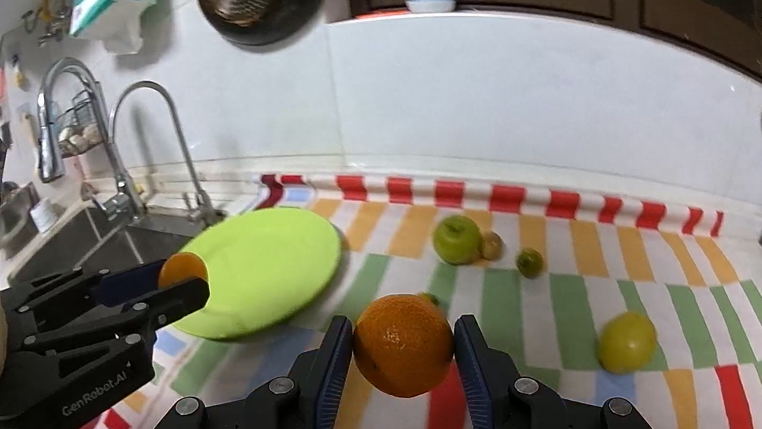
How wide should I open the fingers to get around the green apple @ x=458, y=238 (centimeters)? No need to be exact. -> 5 centimeters
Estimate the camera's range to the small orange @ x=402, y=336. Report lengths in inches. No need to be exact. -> The camera is 4 inches from the small orange @ x=402, y=336.
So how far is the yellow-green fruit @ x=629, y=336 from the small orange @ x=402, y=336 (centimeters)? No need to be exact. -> About 19 centimeters, straight-line.
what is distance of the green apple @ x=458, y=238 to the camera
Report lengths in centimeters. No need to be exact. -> The green apple @ x=458, y=238 sits about 31 centimeters away.
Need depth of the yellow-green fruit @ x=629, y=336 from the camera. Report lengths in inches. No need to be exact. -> Roughly 8 inches from the viewpoint.
